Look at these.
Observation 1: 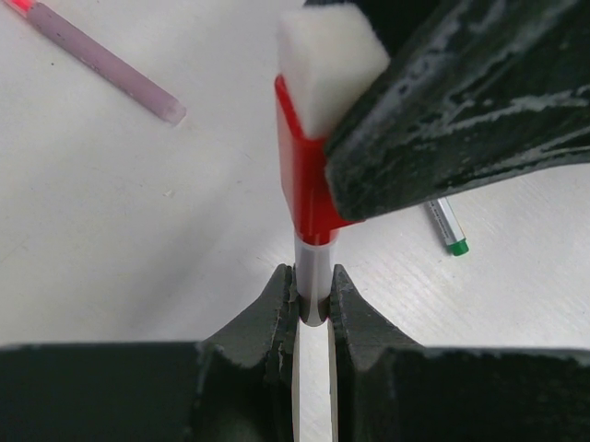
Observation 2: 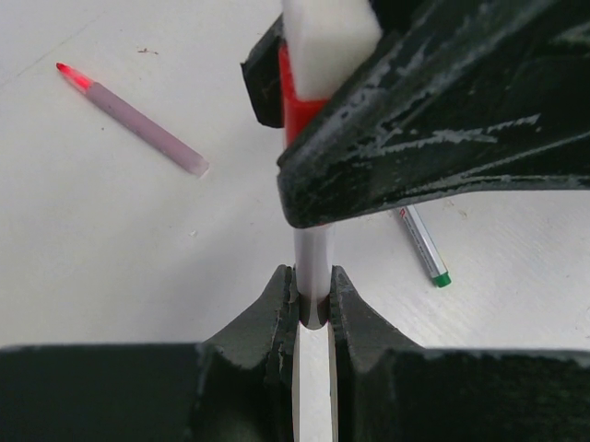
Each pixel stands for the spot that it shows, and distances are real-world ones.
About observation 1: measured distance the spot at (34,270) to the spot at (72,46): 106mm
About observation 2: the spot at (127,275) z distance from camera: 229mm
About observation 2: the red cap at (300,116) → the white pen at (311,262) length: 49mm
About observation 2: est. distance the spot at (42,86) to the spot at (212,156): 106mm
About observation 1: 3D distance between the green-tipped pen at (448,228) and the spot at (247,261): 107mm
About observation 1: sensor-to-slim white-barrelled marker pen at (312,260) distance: 92mm
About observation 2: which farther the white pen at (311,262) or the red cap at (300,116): The white pen
